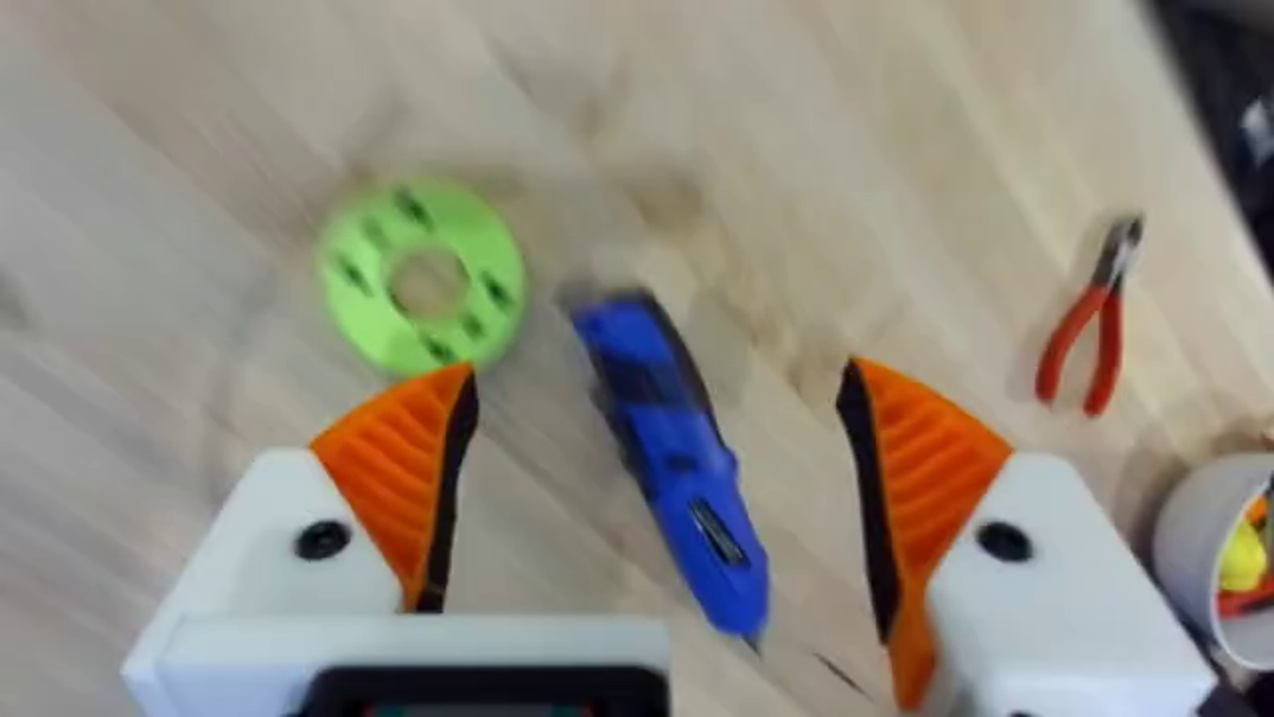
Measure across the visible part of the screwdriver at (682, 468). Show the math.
True size ≈ 5.0 cm
Opposite edges: (642, 487), (729, 448)
Size in pixels = √((729 - 642)² + (487 - 448)²) = 95 px
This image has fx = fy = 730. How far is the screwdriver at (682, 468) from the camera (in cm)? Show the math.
Distance from the camera = focal length × true size / size in pixels = 730 × 5.0 / 95 = 38.4 cm
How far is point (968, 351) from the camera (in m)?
0.47
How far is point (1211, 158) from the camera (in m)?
0.50
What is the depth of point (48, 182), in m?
0.30
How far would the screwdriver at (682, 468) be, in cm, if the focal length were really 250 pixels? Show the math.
Distance from the camera = focal length × true size / size in pixels = 250 × 5.0 / 95 = 13.2 cm
